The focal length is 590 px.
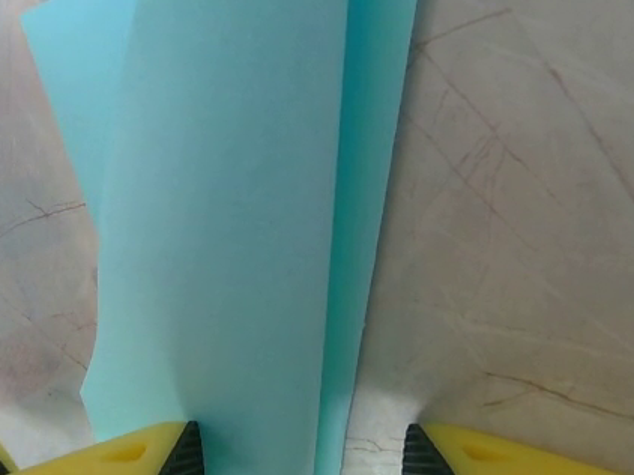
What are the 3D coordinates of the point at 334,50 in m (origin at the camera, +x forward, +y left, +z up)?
(0.075, -0.002, 0.024)

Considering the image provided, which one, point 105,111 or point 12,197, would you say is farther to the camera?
point 12,197

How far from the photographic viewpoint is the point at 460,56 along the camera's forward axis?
0.068 meters

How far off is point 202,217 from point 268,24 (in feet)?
0.111

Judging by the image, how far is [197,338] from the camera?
10.9 cm

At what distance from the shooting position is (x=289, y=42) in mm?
78

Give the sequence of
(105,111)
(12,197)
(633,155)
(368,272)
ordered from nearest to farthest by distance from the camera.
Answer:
1. (633,155)
2. (368,272)
3. (105,111)
4. (12,197)

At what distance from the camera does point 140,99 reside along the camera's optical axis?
96mm

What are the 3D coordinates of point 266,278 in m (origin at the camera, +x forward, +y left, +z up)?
(0.095, 0.008, -0.007)

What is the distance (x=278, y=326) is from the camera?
0.097m

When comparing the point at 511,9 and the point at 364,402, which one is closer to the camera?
the point at 511,9

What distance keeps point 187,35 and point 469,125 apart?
0.144 ft

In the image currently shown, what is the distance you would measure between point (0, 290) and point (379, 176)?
0.130 metres

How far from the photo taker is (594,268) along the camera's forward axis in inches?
2.69

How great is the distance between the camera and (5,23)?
0.382 feet

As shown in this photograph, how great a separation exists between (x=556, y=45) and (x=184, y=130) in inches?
2.18

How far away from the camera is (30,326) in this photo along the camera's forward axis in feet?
0.520

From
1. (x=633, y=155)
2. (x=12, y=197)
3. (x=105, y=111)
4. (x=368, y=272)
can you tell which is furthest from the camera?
(x=12, y=197)

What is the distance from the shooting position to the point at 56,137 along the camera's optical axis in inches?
4.74

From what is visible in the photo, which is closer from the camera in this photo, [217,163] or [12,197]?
[217,163]

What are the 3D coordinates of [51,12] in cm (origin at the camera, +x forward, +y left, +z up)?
(10.5, 4.9, 4.1)

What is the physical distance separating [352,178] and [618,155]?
0.033 m
